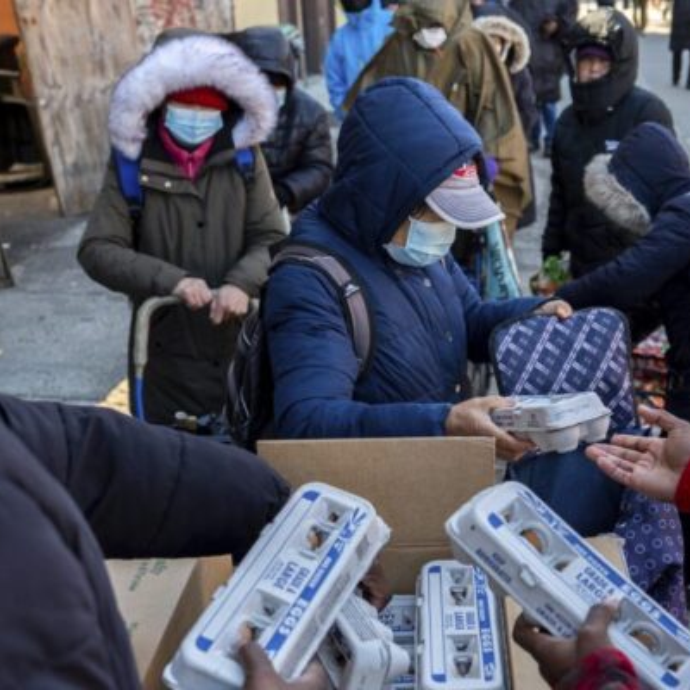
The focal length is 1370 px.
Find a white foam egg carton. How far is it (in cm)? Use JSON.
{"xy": [556, 420], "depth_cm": 208.4}
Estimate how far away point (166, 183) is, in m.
3.361
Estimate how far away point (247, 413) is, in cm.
245.4
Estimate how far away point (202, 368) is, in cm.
340.6
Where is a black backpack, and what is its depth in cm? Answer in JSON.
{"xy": [256, 345], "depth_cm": 242.1}
